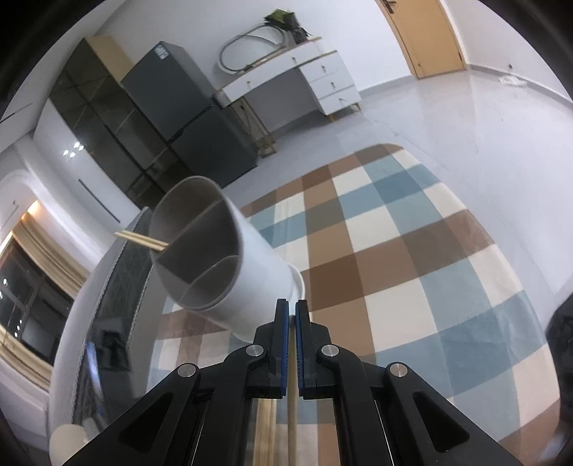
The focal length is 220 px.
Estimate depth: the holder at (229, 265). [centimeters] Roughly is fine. 19 cm.
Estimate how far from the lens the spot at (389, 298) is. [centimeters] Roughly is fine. 21 cm.
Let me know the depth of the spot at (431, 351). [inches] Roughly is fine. 6 in.
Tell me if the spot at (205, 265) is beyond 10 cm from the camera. Yes.
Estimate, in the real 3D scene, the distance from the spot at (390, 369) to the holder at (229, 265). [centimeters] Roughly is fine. 16 cm.
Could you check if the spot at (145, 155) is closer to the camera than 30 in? No.
